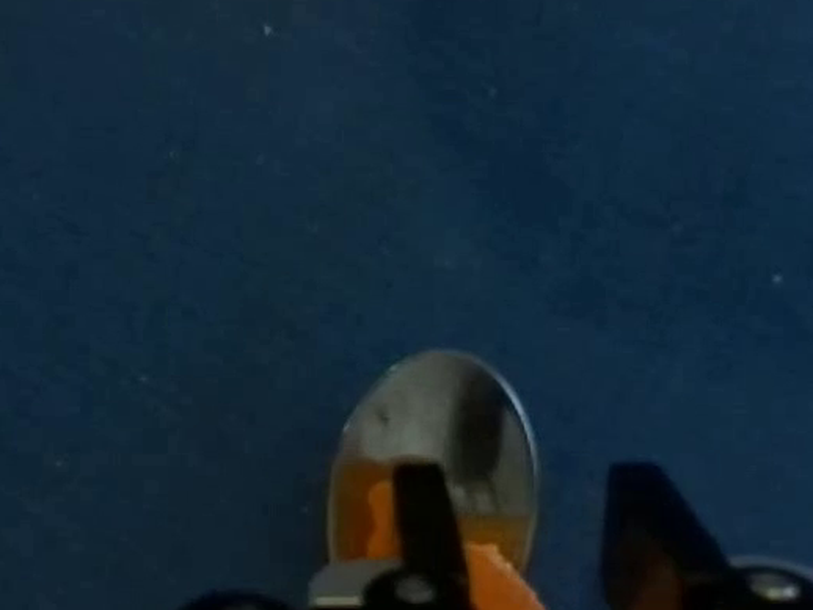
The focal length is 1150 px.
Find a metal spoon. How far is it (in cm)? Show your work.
Pixel: (440, 411)
Edges: (338, 454), (535, 462)
Apparent size = √((535 - 338)² + (462 - 454)²) = 197 px
Physical size ≈ 3.2 cm
Distance from the camera = focal length × physical size / apparent size = 1150 × 3.2 / 197 = 18.7 cm
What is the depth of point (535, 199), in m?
0.193
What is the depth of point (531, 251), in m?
0.193
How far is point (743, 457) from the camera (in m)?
0.191
